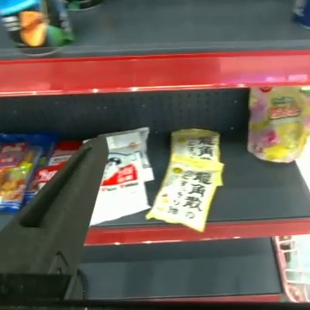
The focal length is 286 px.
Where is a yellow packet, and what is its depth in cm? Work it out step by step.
Location: (192, 180)
Opposite edges: (163, 182), (211, 201)
Apparent size = √((211 − 163)² + (201 − 182)²) = 52 px
True size ≈ 12.4 cm
Distance = focal length × true size / apparent size = 286 × 12.4 / 52 = 68.2 cm
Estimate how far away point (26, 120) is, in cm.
77.7
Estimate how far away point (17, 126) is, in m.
0.787
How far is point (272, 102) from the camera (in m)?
0.677
